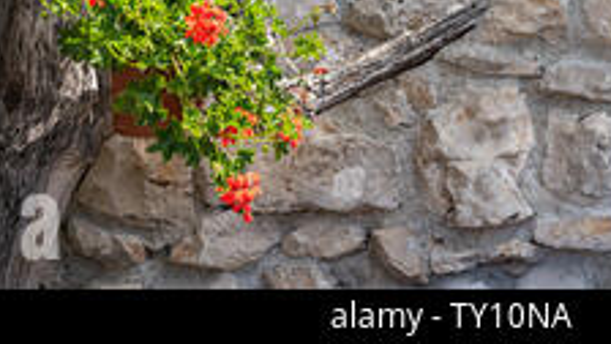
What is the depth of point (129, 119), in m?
5.765
